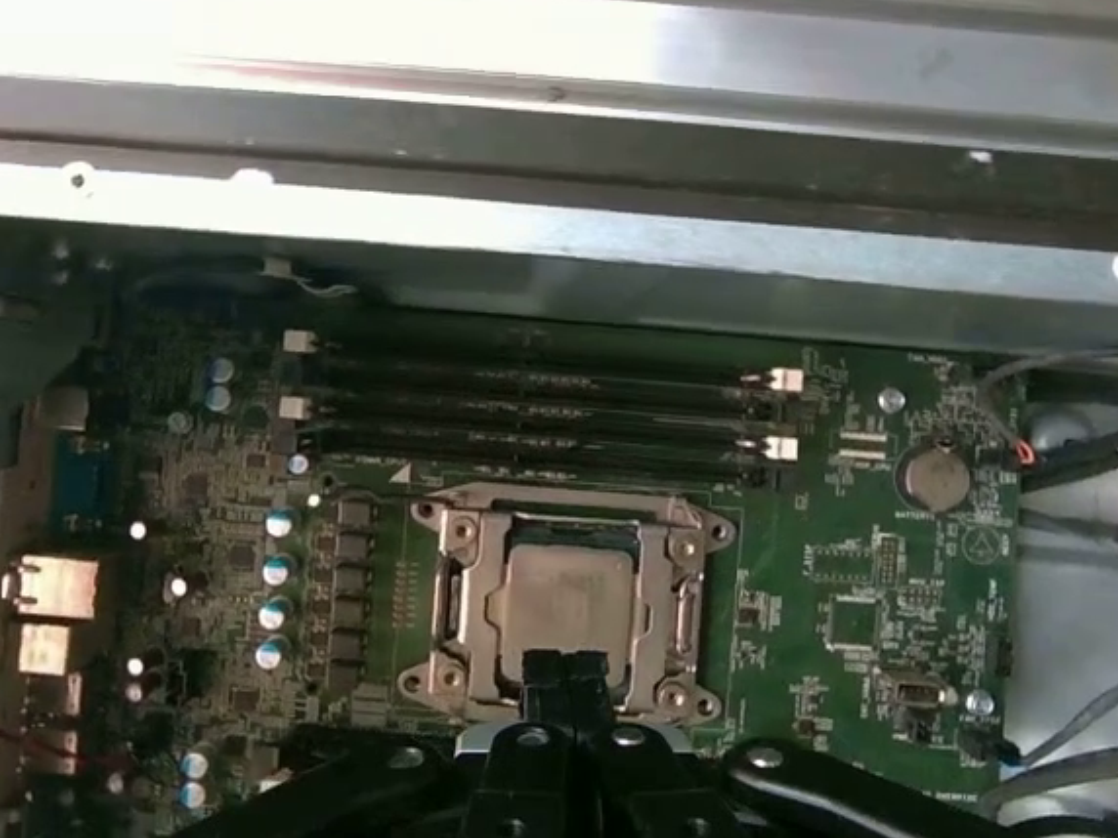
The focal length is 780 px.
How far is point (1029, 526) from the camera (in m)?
0.260
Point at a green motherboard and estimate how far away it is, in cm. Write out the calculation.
Pixel: (387, 502)
Opposite edges: (130, 569), (1013, 537)
Size in the image = √((1013 - 130)² + (569 - 537)²) = 884 px
Real size ≈ 28.2 cm
Depth = focal length · real size / size in the image = 780 · 28.2 / 884 = 24.9 cm
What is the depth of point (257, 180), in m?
0.100
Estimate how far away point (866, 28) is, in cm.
27.5
